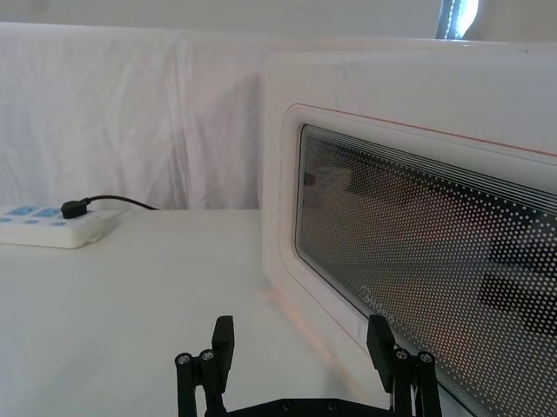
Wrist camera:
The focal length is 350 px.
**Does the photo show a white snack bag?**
No.

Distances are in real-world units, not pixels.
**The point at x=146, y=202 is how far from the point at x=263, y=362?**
About 47.3 centimetres.

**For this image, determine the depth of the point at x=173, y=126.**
About 62.9 centimetres.

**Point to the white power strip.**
x=51, y=226

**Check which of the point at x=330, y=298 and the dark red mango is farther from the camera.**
No dark red mango in view, so I can't say.

